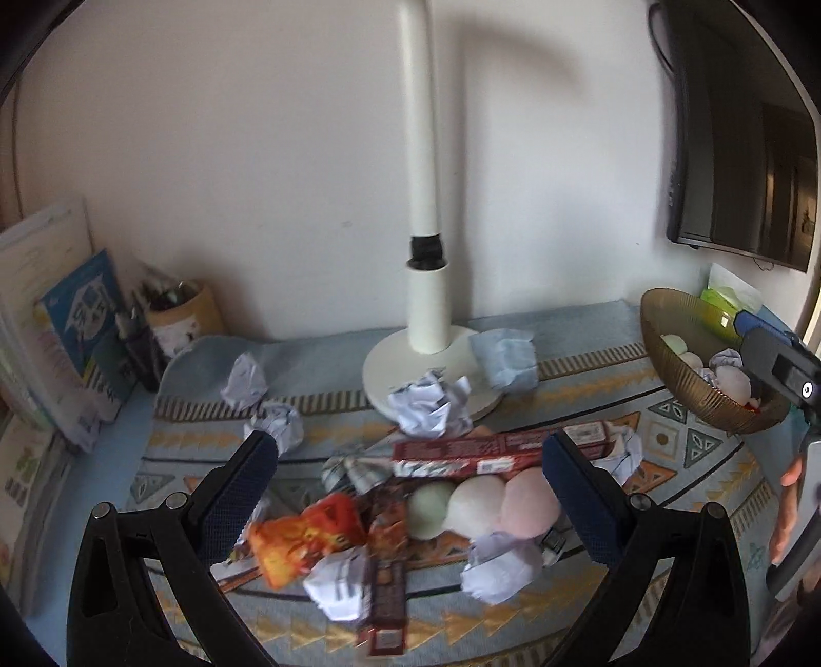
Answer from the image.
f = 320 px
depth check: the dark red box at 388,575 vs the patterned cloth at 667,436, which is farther the patterned cloth
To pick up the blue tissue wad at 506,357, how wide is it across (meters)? 0.058 meters
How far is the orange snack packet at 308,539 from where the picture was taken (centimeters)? 18.0 centimeters
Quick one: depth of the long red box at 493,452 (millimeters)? 202 millimeters
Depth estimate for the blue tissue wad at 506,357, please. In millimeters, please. 291 millimeters
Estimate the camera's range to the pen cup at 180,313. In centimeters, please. 30.3 centimeters
